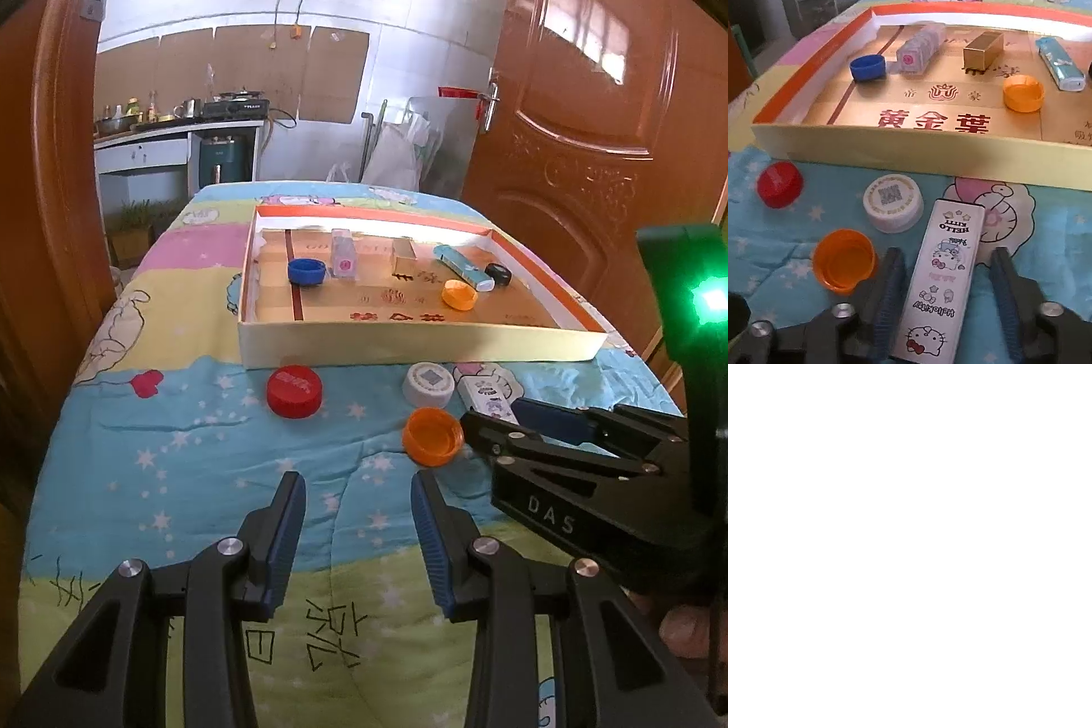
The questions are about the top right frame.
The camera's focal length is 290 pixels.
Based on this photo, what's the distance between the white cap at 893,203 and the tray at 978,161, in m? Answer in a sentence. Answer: As the crow flies, the white cap at 893,203 to the tray at 978,161 is 0.05m.
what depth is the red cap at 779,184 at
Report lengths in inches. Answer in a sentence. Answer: In this image, the depth of the red cap at 779,184 is roughly 6in.
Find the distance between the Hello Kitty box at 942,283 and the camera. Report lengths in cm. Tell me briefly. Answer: The depth of the Hello Kitty box at 942,283 is 11cm.
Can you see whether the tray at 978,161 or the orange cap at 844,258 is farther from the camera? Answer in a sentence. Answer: For the tray at 978,161 versus the orange cap at 844,258, the deeper object is the tray.
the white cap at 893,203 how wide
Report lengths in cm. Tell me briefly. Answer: The true width of the white cap at 893,203 is 3cm.
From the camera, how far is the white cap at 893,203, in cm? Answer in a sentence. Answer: Along the camera's viewing axis, the white cap at 893,203 is 14cm out.
